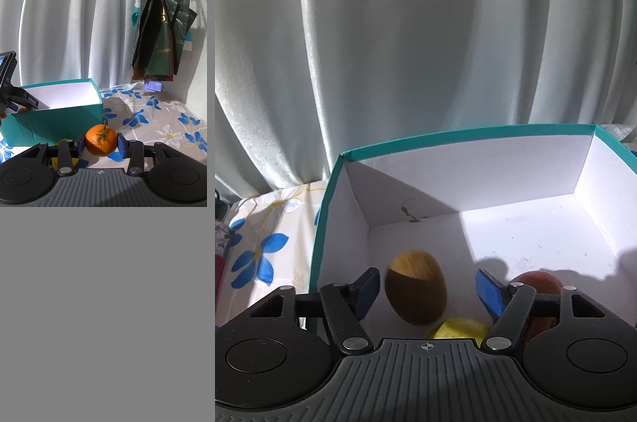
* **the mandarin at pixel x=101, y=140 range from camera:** 11.5 cm
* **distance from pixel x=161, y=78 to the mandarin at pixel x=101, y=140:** 37.7 cm
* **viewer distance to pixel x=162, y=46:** 31.3 cm
